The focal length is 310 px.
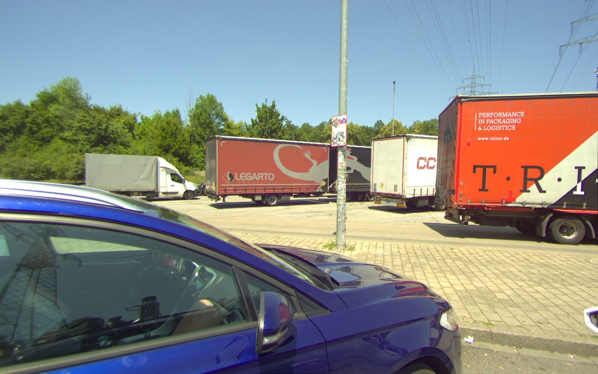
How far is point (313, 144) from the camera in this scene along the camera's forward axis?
20450 mm

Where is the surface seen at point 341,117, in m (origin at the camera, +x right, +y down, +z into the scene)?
(0.84, -1.43, 6.34)

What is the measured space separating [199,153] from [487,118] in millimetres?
36506

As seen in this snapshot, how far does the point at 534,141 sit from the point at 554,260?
4.23 m

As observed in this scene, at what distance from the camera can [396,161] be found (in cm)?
1614

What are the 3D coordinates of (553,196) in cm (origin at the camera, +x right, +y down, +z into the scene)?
(695, 19, 846)

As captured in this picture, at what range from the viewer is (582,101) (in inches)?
327

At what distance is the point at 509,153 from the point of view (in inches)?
342

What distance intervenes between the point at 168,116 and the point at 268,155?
2472 cm

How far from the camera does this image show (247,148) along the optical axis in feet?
59.6

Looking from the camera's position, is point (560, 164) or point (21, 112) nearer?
point (560, 164)

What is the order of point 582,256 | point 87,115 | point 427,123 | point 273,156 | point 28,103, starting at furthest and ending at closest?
point 28,103 → point 87,115 → point 273,156 → point 427,123 → point 582,256

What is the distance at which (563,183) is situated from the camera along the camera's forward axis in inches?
331

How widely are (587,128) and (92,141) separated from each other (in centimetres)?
4251

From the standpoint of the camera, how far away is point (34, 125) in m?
38.8

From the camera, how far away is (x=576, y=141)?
8329 mm

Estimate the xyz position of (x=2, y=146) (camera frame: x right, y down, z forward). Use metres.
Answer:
(-35.94, -4.87, 36.88)

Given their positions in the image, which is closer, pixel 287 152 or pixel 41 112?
pixel 287 152

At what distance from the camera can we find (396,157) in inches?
635

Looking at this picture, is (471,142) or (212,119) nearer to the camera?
(471,142)

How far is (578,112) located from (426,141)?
4.04 meters

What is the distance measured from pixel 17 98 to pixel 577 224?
182ft

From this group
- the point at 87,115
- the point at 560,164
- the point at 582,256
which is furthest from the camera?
the point at 87,115
